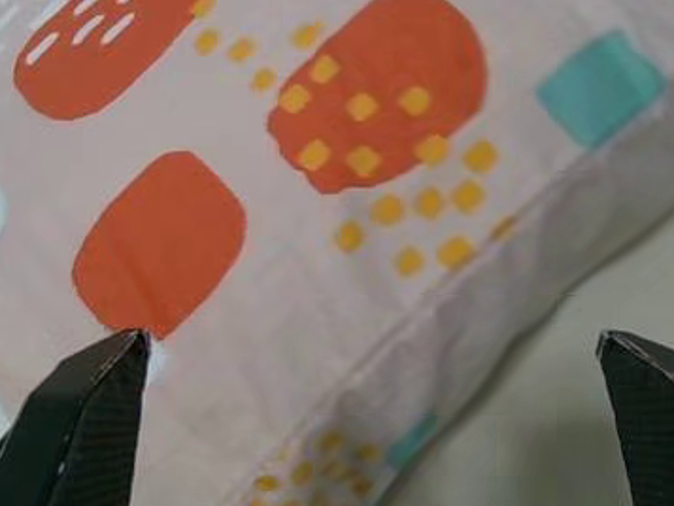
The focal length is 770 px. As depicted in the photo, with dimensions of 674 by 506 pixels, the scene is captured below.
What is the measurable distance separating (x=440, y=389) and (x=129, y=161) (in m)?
0.130

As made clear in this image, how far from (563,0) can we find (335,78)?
0.256 feet

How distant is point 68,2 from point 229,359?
0.541 ft

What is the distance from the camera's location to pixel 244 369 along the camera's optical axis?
22.8cm

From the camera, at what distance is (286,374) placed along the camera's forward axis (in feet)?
0.748

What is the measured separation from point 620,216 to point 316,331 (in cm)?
11.6

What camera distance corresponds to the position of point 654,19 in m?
0.246

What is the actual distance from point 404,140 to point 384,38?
0.121ft

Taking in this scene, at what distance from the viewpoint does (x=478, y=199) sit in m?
0.232

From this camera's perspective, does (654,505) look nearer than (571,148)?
Yes

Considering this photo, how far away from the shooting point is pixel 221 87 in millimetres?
255

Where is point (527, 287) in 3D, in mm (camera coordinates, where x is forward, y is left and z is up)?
(255, -63, -12)

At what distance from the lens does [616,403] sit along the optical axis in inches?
4.47

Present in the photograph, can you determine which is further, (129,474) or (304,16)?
(304,16)

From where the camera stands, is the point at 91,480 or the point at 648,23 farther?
the point at 648,23

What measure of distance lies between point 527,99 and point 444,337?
78 mm

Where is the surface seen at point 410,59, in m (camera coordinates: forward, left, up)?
(0.243, -0.023, 0.061)

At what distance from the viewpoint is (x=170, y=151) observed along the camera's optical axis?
25.2cm

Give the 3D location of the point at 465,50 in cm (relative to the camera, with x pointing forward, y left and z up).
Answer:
(24.2, -4.0, 6.4)

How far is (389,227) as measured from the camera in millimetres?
233

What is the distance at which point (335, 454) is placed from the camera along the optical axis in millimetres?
238
